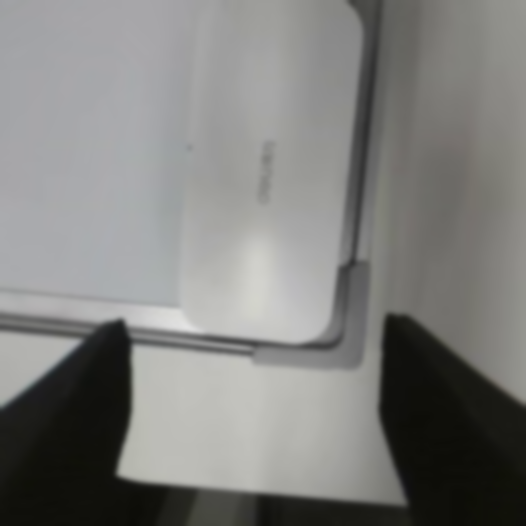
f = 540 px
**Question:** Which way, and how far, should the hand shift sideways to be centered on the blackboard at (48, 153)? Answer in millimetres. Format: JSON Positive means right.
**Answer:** {"right_mm": -88}

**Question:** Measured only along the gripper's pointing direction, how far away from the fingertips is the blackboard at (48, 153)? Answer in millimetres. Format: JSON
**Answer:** {"answer_mm": 139}

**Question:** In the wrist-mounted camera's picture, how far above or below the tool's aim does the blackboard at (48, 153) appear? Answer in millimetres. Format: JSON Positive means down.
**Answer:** {"down_mm": -10}

